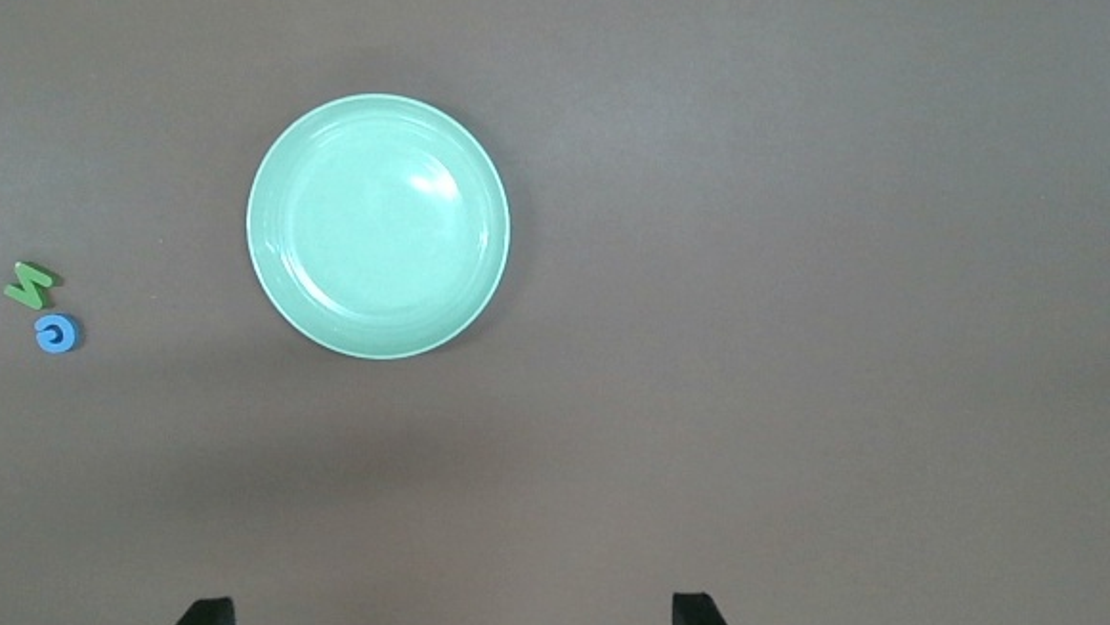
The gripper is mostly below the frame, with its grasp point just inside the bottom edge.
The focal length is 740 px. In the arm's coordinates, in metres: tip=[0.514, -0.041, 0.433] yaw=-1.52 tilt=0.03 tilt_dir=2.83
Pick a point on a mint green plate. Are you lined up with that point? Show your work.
Mint green plate: pixel (381, 224)
Where the gripper would land: (490, 333)
Offset right in the picture ≈ -0.085 m
Offset up in the picture ≈ 0.087 m
Picture right, in the arm's axes = (cos(yaw), sin(yaw)) = (cos(-1.52), sin(-1.52)) = (0.051, -0.999)
Picture up, in the arm's axes = (-sin(yaw), cos(yaw)) = (0.999, 0.051)
Move = offset right · picture right + offset up · picture up = -0.085 · (0.051, -0.999) + 0.087 · (0.999, 0.051) = (0.083, 0.089) m
Goal = tip + move = (0.514, -0.041) + (0.083, 0.089) = (0.597, 0.048) m
Length of the move = √(0.083² + 0.089²) = 0.122 m
Lined up (within 0.02 m)? 0.122 ≥ 0.02, so no
